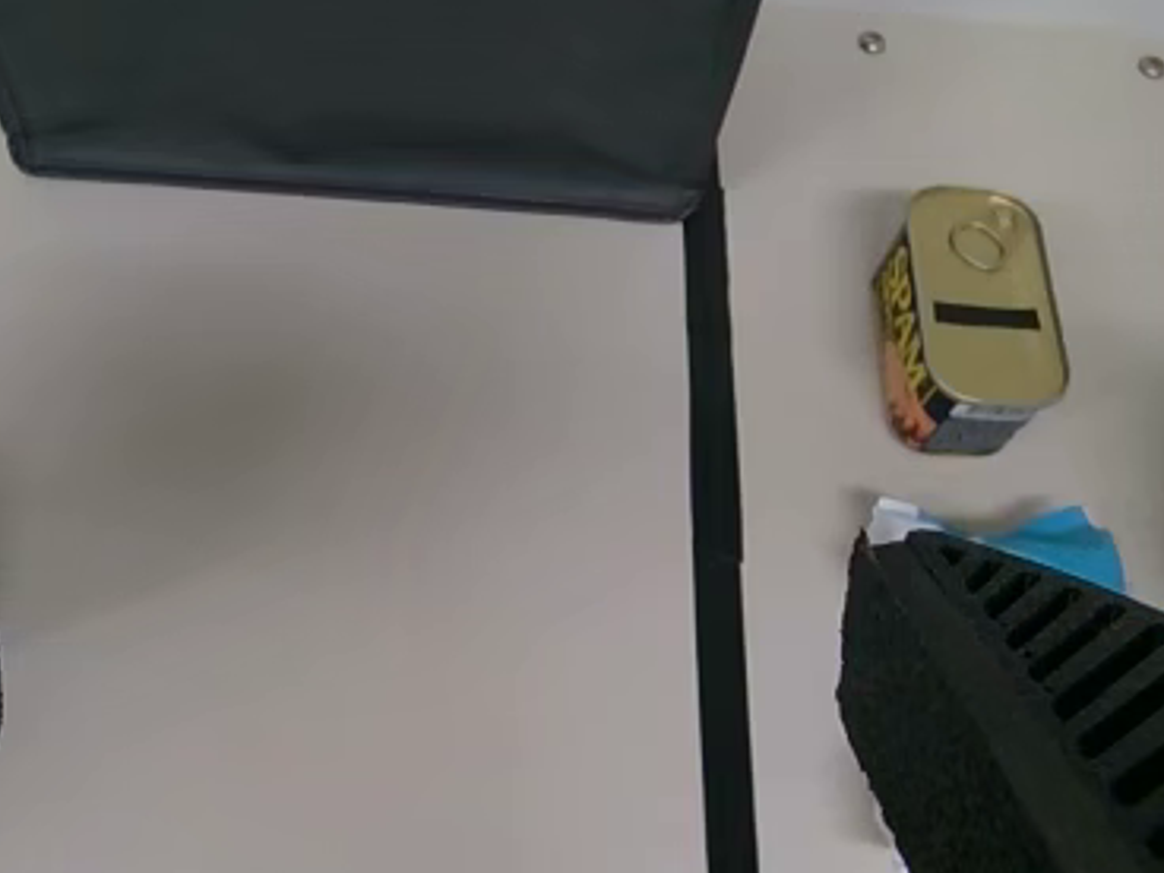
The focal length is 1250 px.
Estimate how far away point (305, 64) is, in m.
0.471
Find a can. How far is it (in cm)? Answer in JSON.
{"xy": [972, 359], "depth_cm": 46.6}
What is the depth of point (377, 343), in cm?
50.3
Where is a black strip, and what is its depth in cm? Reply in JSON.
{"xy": [706, 257], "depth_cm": 53.2}
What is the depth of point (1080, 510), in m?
0.487
